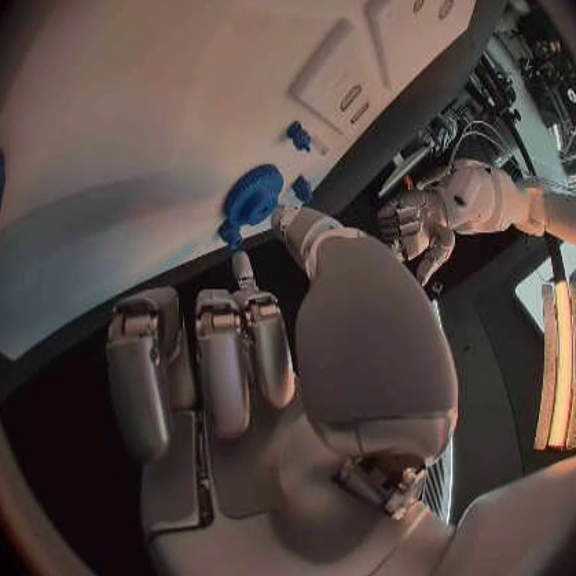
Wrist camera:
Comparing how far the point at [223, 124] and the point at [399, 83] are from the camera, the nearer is the point at [223, 124].
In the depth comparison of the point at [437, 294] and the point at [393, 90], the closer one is the point at [393, 90].
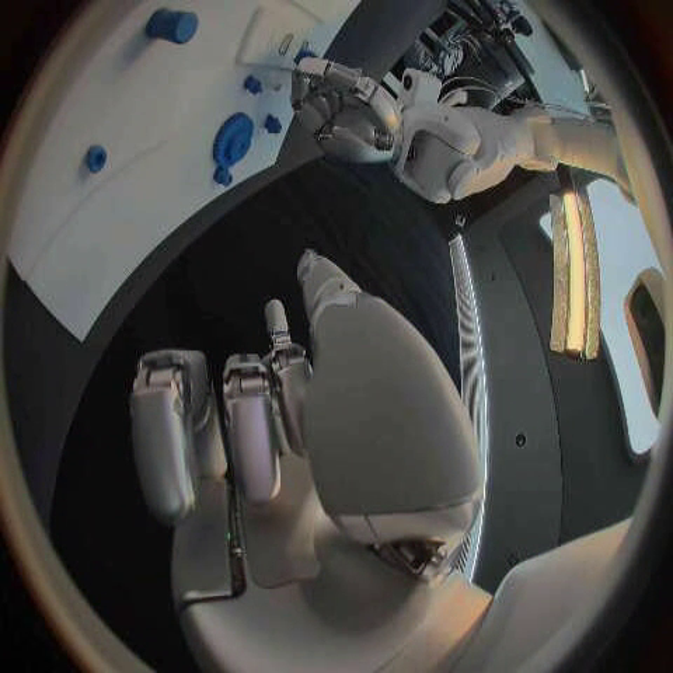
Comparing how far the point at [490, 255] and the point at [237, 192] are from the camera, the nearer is the point at [237, 192].
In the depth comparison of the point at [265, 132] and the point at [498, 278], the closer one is the point at [265, 132].
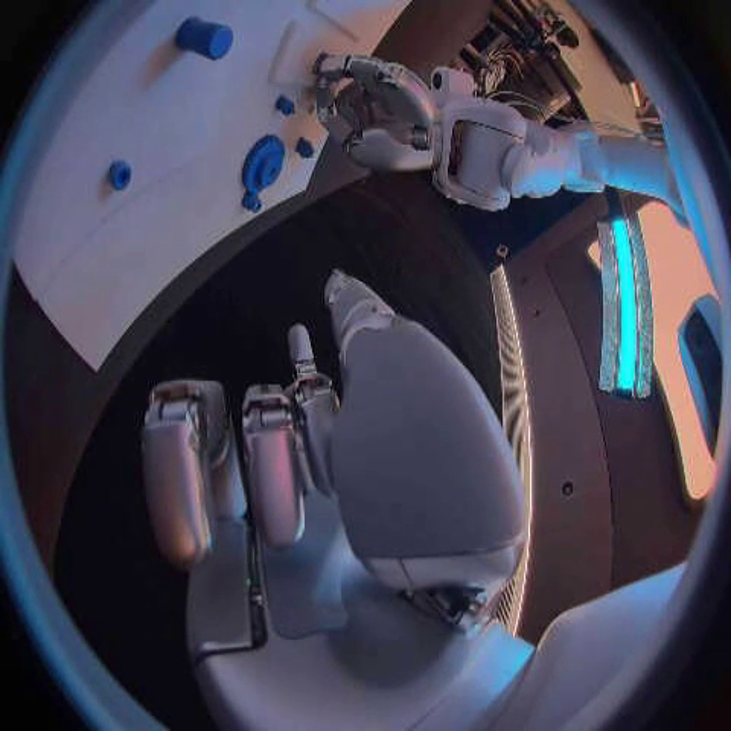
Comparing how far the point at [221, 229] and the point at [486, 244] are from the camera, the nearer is the point at [221, 229].
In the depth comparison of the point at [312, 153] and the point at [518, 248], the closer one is the point at [312, 153].
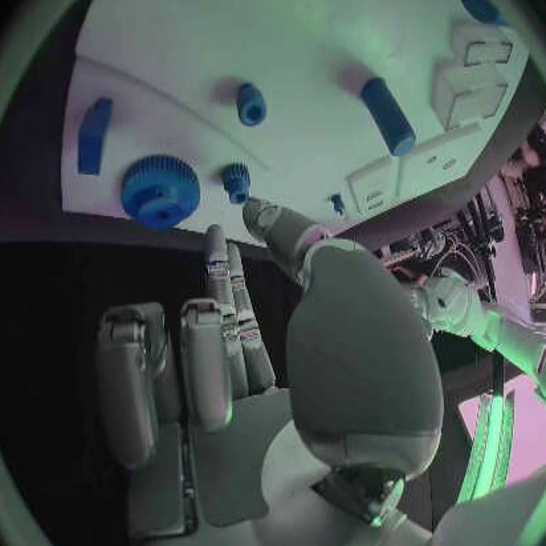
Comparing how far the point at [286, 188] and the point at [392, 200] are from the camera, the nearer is the point at [286, 188].
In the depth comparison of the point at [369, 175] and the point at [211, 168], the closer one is the point at [211, 168].
